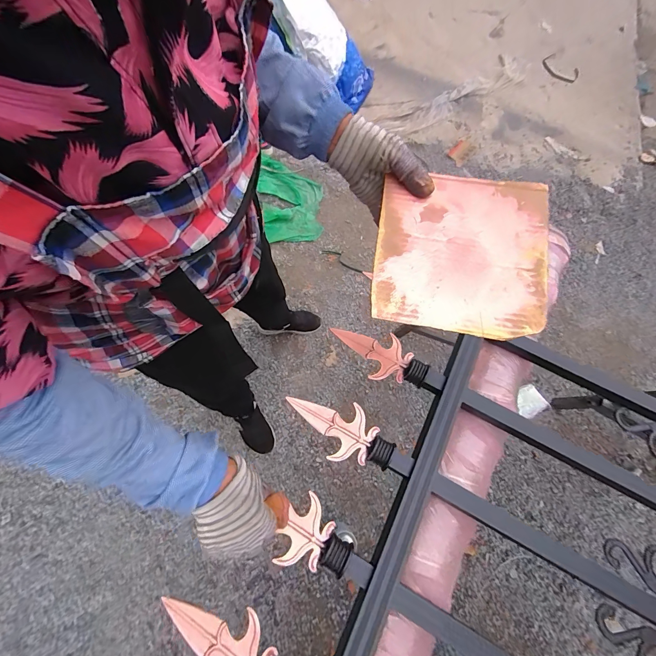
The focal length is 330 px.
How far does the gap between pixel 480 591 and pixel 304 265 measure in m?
1.165

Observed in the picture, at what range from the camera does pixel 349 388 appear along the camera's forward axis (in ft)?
3.704

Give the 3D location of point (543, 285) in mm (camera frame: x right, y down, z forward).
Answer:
(222, -45, 336)

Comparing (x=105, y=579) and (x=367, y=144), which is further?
(x=105, y=579)

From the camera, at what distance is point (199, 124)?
0.177m

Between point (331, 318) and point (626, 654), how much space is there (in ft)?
3.907

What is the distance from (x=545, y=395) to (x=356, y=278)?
2.614ft

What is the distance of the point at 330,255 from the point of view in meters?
1.359

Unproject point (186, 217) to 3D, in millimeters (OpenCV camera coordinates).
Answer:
(-105, -83, 243)

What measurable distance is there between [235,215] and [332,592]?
3.362ft

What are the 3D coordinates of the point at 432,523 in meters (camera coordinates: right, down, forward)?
(0.141, 0.260, 0.452)

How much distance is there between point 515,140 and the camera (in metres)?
1.838

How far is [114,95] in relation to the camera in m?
0.133

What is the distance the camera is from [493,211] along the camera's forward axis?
14.16 inches

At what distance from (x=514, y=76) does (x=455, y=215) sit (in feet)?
7.549

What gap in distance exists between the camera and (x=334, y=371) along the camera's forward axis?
115.4 cm

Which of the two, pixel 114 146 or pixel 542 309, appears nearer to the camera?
pixel 114 146

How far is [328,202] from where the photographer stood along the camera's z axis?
149.7 cm

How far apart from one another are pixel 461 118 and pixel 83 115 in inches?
87.05

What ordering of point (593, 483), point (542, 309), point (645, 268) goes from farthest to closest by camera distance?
point (645, 268), point (593, 483), point (542, 309)

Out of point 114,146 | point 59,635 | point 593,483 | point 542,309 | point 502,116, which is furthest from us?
point 502,116

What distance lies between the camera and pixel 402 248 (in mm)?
347

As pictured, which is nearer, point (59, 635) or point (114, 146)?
point (114, 146)
